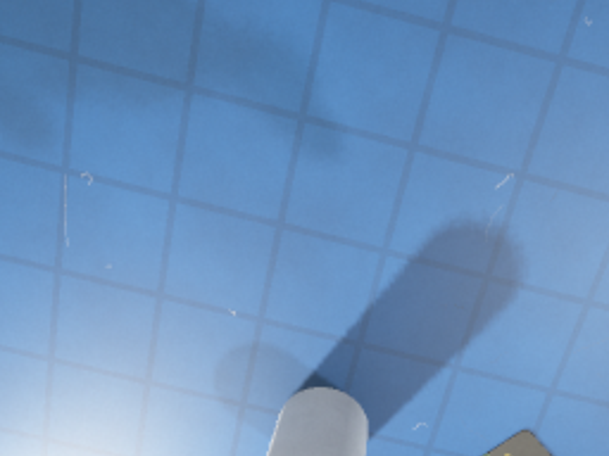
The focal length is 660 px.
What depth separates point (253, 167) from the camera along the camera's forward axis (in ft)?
0.850

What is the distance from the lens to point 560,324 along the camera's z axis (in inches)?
10.19

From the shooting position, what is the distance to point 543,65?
0.234 meters

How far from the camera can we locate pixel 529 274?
255 mm

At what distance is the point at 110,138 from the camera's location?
0.264 meters

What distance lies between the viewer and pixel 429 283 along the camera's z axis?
0.262m

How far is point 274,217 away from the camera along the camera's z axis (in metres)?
0.263
